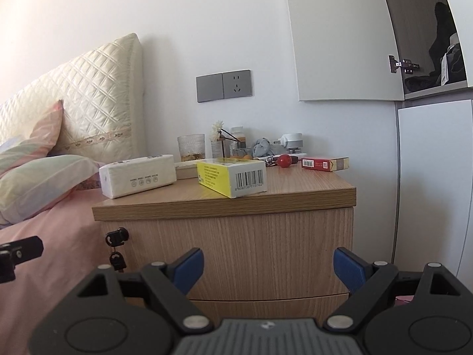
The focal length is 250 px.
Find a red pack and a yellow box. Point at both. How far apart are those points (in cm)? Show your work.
Red pack: pixel (324, 163), depth ≈ 43.2 cm
Yellow box: pixel (231, 177), depth ≈ 28.9 cm
Gap in the image plane ≈ 14.8 cm
Depth gap = 43.2 - 28.9 = 14.3 cm
Total distance = √(gap in the image plane² + depth gap²) = √(14.8² + 14.3²) = 20.6 cm
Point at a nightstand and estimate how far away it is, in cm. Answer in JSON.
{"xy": [231, 238], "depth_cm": 32.6}
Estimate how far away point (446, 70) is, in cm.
46.3
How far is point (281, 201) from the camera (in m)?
0.30
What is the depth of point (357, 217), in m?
0.79
